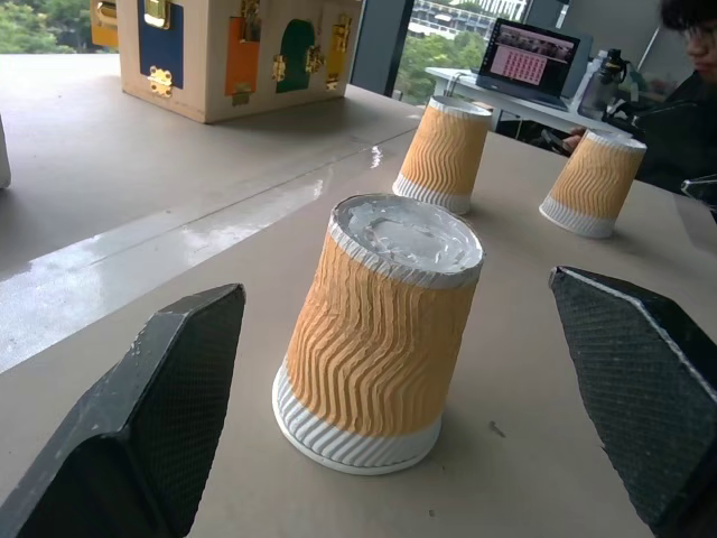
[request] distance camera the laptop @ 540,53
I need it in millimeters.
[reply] Close to 1409 mm.
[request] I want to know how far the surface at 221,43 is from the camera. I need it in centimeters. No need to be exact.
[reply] Around 41 cm.
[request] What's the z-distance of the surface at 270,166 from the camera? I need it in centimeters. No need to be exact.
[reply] Around 39 cm.
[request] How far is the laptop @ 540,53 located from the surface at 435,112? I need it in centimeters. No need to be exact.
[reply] Roughly 131 cm in a straight line.
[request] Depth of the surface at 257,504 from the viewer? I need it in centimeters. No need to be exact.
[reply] That's 14 cm.
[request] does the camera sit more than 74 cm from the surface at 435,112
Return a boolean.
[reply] False
